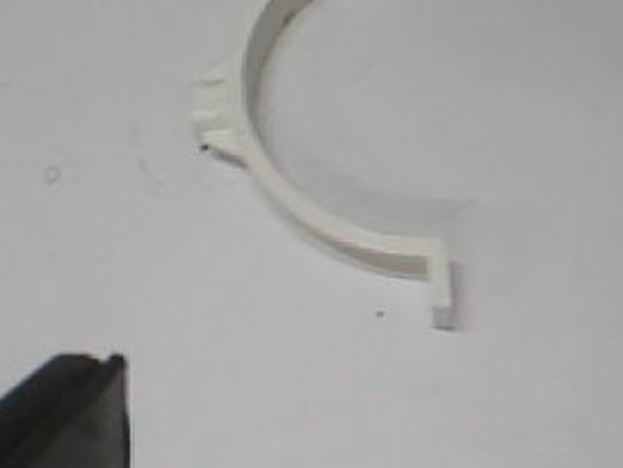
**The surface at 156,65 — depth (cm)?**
Roughly 37.2 cm.

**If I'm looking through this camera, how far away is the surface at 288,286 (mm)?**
It's 336 mm away.

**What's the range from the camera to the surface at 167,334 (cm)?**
Somewhere near 33.5 cm.

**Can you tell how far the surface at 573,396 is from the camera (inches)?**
Around 12.3 in.

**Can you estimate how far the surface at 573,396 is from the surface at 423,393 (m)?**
About 0.042 m.

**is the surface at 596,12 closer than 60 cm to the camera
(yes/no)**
yes

